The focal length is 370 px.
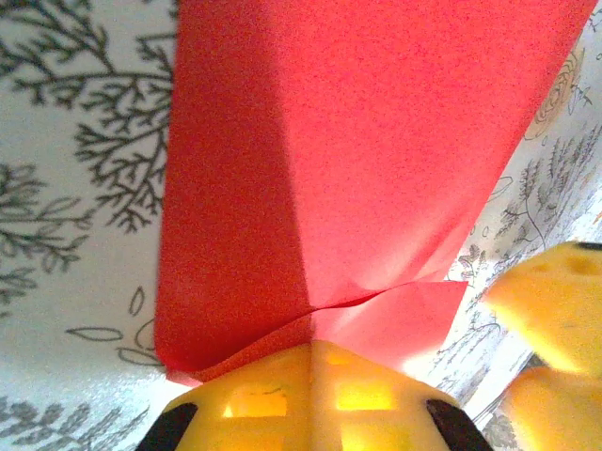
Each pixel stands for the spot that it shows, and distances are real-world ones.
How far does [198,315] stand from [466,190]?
78 mm

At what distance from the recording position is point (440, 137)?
8.1 centimetres

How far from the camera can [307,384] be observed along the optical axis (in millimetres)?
69

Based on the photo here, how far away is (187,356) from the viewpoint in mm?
66

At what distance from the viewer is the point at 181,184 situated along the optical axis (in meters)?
0.048

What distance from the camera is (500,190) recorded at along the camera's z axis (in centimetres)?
12.4

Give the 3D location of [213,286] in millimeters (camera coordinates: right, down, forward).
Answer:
(-15, 10, 61)

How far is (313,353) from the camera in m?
0.082

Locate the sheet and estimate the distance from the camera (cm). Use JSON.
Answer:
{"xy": [376, 141], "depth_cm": 6.8}

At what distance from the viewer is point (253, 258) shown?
63mm

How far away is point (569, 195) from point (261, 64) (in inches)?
8.18

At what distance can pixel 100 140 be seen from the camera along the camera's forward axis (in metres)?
0.039

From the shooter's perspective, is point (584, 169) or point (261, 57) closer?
point (261, 57)

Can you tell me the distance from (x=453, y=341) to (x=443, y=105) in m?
0.153

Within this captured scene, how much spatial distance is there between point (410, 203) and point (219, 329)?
0.051m

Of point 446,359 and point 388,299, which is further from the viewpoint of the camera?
point 446,359

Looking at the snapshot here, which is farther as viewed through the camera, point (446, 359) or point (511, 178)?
point (446, 359)

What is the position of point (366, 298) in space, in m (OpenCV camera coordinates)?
(0.017, 0.019, 0.098)
